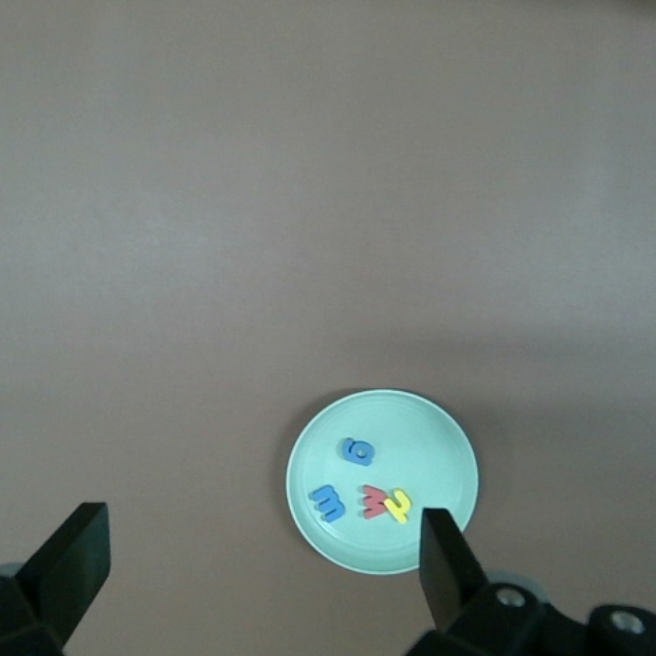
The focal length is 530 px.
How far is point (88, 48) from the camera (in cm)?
54.2
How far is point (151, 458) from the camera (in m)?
0.577
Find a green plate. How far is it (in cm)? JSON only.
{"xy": [412, 431], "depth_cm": 56.9}
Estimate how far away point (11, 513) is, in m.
0.583
